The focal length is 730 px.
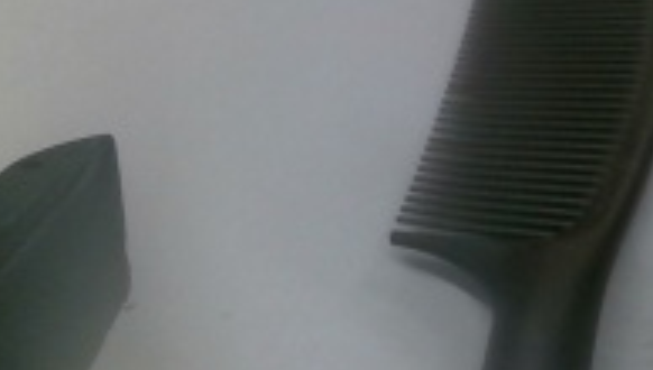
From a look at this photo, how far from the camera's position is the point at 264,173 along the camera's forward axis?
185mm

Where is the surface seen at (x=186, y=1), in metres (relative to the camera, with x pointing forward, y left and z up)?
(0.227, 0.043, 0.057)

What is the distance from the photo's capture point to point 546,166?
15.4 cm

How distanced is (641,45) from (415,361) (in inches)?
3.37

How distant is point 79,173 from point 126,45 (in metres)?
0.153

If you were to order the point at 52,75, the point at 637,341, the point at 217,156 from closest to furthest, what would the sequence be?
the point at 637,341 < the point at 217,156 < the point at 52,75

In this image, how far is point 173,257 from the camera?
7.25 inches

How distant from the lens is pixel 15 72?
0.789 feet

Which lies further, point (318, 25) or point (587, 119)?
point (318, 25)

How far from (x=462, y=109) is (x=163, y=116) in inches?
3.36

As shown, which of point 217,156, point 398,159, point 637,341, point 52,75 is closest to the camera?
point 637,341

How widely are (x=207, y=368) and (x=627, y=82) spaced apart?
0.112 meters

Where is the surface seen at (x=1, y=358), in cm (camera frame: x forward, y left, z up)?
(6.9, 2.9, -1.5)

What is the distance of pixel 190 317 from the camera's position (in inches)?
6.87

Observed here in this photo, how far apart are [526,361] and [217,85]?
114 mm

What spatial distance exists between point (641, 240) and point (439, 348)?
0.150 feet

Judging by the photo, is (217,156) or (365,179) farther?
(217,156)

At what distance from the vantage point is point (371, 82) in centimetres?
18.6

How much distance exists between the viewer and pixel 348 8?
20.0 centimetres

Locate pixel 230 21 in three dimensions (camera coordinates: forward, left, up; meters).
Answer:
(0.215, 0.028, 0.048)

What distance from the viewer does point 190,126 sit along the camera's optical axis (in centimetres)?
20.2

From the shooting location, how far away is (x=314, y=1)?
0.678 ft

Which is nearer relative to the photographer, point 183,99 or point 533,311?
point 533,311
